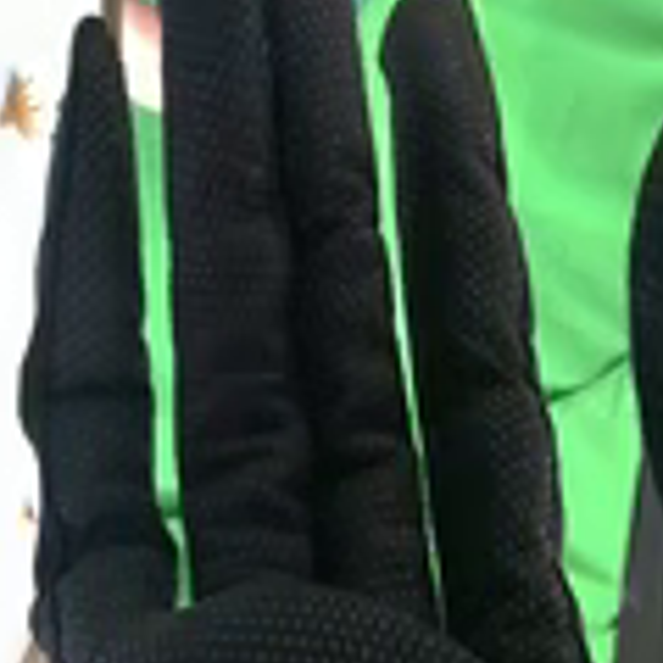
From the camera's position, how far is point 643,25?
1.34m

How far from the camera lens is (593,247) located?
136.6cm

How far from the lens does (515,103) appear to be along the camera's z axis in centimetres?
133.4

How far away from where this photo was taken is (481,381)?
100 millimetres

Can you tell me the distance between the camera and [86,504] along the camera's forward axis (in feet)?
0.32

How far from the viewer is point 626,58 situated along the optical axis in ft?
4.40

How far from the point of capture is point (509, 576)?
0.10 meters

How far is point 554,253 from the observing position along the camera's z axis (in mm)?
1361

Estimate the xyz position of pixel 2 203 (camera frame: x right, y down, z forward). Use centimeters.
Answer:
(-15.0, -3.3, 28.1)

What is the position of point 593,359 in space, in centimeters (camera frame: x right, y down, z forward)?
(56.7, 3.4, 138.1)

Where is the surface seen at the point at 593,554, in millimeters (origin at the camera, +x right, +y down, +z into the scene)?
(598, 287, 1457)

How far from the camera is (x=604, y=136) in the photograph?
1.35 meters
